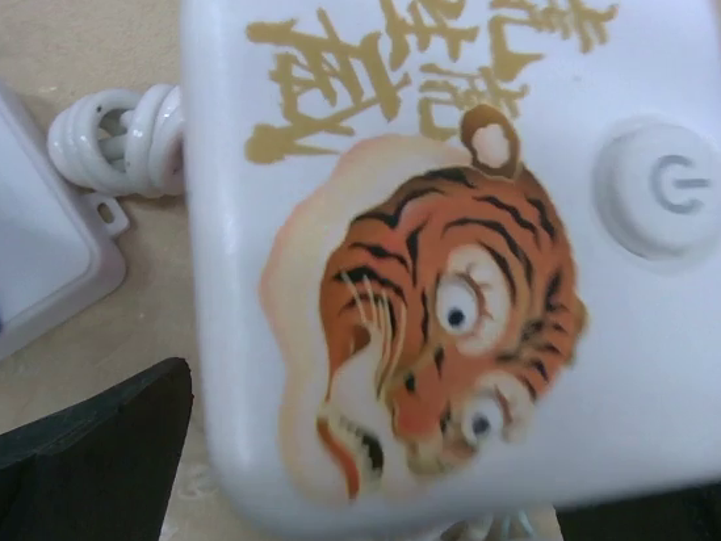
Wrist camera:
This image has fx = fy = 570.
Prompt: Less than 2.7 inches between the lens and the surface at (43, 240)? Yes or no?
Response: No

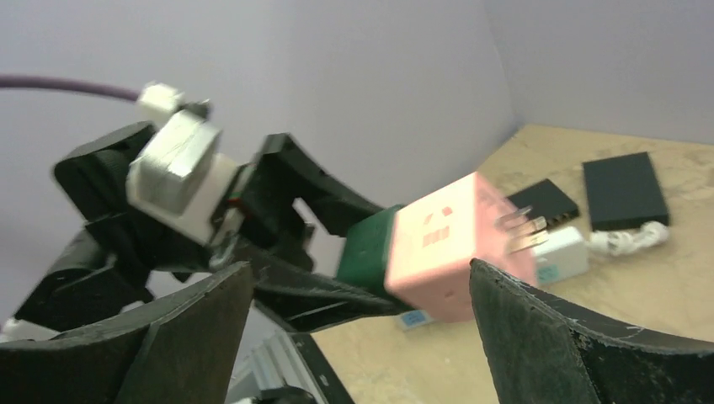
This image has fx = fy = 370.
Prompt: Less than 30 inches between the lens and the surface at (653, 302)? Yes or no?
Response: Yes

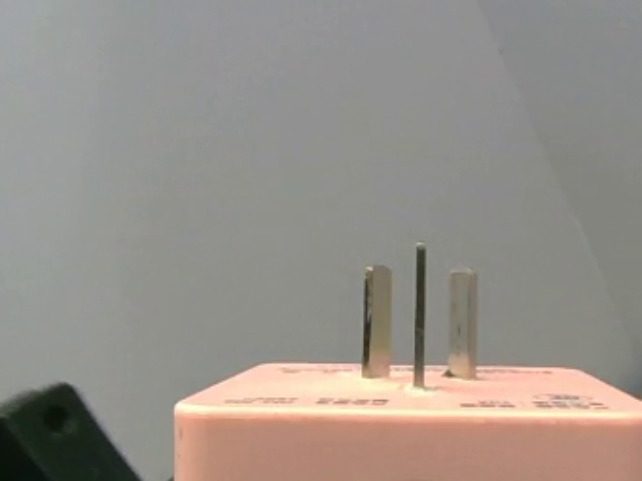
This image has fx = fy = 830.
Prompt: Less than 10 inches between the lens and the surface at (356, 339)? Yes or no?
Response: No

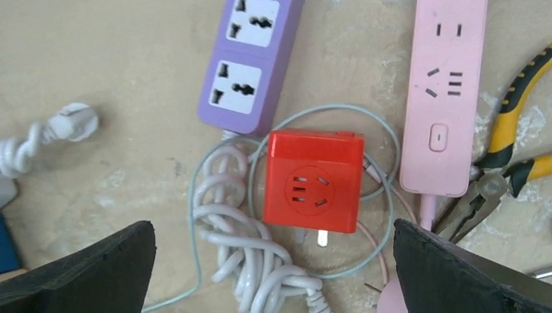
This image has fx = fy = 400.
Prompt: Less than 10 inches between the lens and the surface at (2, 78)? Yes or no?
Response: No

